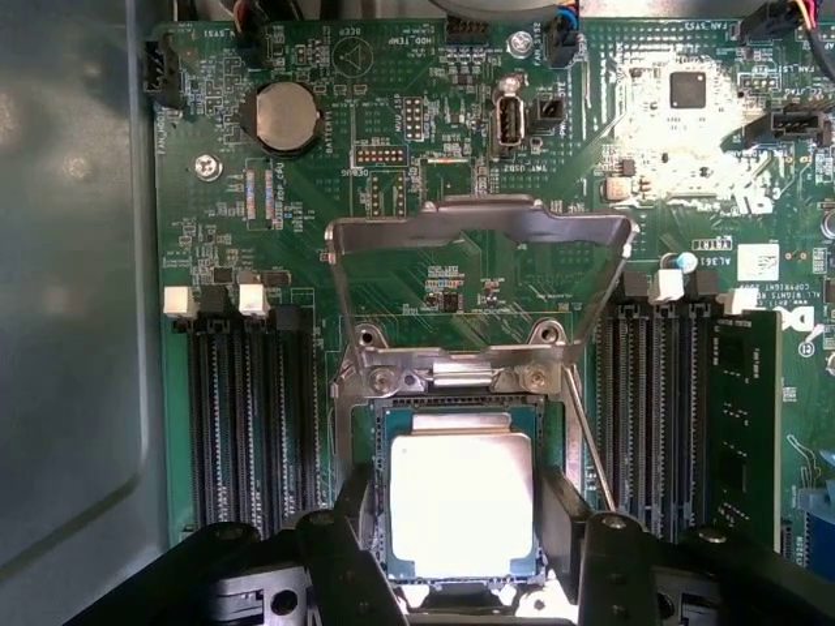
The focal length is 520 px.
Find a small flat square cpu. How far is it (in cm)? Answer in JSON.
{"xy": [463, 501], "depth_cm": 15.2}
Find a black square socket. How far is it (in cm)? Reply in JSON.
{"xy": [457, 408], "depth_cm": 15.3}
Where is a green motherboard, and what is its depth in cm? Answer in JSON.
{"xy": [431, 157], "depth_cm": 15.6}
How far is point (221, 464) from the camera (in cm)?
15.7
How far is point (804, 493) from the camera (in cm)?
16.2
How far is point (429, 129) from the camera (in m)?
0.155
